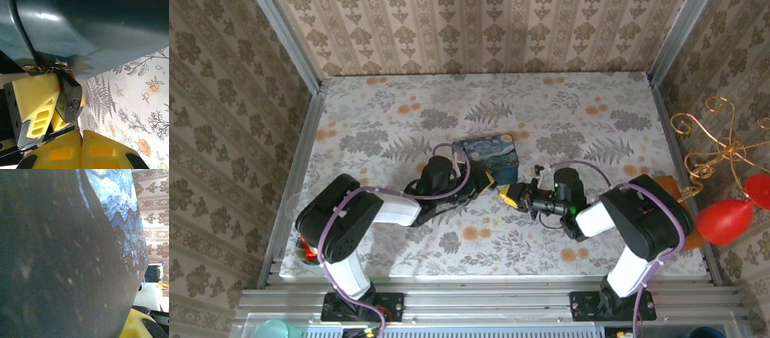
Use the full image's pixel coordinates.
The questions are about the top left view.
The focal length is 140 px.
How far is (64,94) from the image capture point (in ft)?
0.33

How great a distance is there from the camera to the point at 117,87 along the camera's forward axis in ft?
0.60

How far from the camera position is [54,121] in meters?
0.13

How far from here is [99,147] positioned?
72mm

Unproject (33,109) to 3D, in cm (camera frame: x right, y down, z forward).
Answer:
(-3.6, 1.8, 9.9)

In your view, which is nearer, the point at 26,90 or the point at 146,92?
the point at 26,90

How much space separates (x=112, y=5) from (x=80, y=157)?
2.31 inches

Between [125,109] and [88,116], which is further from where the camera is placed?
[88,116]

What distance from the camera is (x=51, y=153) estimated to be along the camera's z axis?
0.07m

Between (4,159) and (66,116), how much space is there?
0.19 metres

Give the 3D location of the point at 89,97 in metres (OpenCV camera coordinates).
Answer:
(0.011, 0.029, 0.312)

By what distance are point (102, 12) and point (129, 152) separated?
2.32 inches

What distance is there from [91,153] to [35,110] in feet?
0.17

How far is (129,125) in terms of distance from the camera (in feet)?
0.56

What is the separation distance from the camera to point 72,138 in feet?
0.26

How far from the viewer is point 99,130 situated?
0.28 metres

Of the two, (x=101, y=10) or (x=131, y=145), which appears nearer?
(x=101, y=10)
